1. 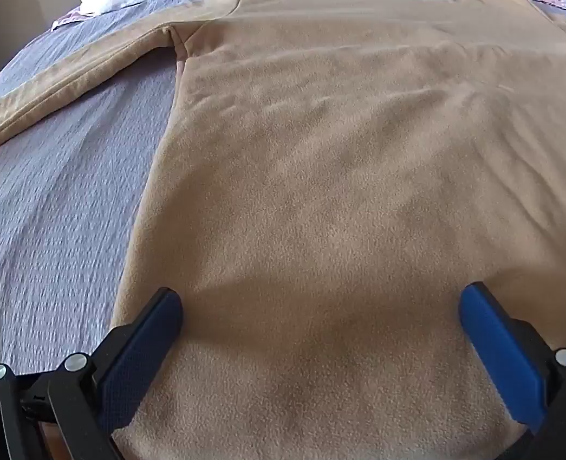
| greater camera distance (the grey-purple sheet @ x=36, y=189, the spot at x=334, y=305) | The grey-purple sheet @ x=36, y=189. |
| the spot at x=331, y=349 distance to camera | 11 centimeters. |
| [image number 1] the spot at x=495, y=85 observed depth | 17 centimeters. |
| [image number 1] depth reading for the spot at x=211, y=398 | 10 centimeters. |
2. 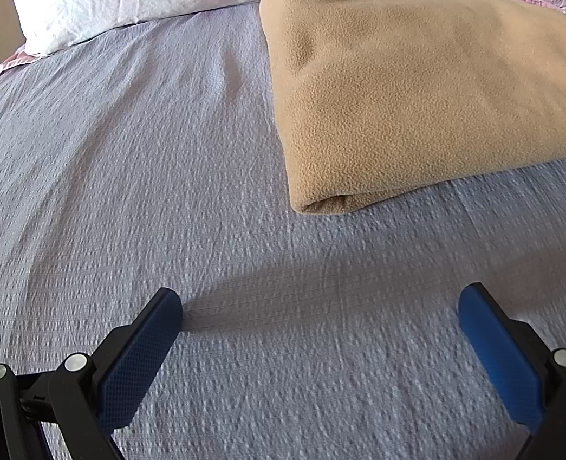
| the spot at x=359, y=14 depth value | 15 centimeters. |
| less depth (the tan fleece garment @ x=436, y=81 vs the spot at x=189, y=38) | The tan fleece garment @ x=436, y=81. |
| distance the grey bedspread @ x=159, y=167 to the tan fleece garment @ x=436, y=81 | 14 centimeters. |
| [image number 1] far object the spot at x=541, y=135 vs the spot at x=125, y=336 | The spot at x=541, y=135. |
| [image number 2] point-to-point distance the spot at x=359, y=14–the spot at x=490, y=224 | 13 centimeters. |
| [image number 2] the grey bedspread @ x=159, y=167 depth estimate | 17 centimeters. |
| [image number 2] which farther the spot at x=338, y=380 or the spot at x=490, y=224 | The spot at x=490, y=224. |
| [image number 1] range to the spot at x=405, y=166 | 14 centimeters. |
